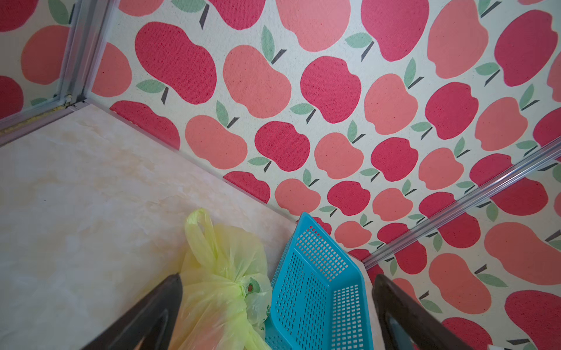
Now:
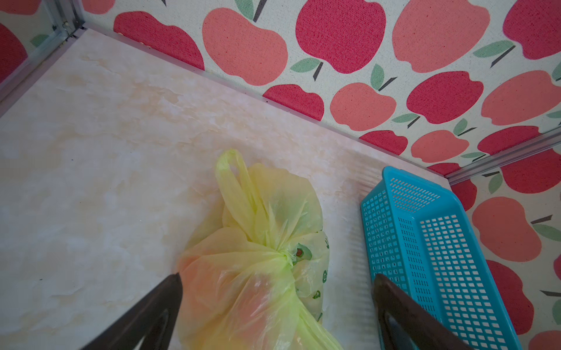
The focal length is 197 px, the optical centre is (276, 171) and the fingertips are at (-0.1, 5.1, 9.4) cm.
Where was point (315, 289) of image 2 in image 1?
[261, 319]
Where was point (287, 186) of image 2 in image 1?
[243, 238]
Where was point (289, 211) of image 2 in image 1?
[245, 254]
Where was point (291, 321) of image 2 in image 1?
[242, 336]
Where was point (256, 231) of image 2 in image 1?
[218, 268]
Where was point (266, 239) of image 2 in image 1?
[226, 273]
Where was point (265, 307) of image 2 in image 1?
[224, 321]
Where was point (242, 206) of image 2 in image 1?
[206, 253]
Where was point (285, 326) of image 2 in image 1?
[237, 339]
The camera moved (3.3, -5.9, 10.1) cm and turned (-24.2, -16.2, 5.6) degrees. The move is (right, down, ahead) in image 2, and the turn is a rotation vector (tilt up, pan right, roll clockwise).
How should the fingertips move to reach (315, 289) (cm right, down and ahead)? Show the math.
Match in image 1: (261, 319)
Lens distortion: small
With the camera's turn undone = (261, 319) rotated by (24.2, 16.2, -5.6) degrees = (324, 215)
Parallax in y = 215 − 289 = -74 px
Pixels from centre = 215 − 171 = 44 px
Depth = (focal length × move down − pixels from centre × move ahead) / parallax = (197 × (-5.9) − 44 × 10.1) / (-74) = (-1162.3 − 444.4) / (-74) = -1606.7 / (-74) = 21.7 cm
Right of the camera ≈ 4.3 cm
Down from the camera ≈ 12.3 cm
Offset = (right, down, depth) − fingertips = (4.3, 12.3, 21.7) − (-0.1, 5.1, 9.4) = (4.4, 7.2, 12.3) cm
Would closing now pinch that exact spot? no
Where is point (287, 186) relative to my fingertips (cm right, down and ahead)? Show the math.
Match in image 1: (243, 238)
Lens distortion: small, but non-square pixels can throw off triangulation
Depth by eye ≈ 25.3 cm
Right of the camera = (x − centre x) × depth / focal length = (287 − 276) × 25.3 / 197 = 1.4 cm
Down from the camera = (y − centre y) × depth / focal length = (186 − 171) × 25.3 / 197 = 1.9 cm
Offset = (right, down, depth) − fingertips = (1.4, 1.9, 25.3) − (-0.1, 5.1, 9.4) = (1.5, -3.2, 15.9) cm
Would closing now pinch that exact spot? no
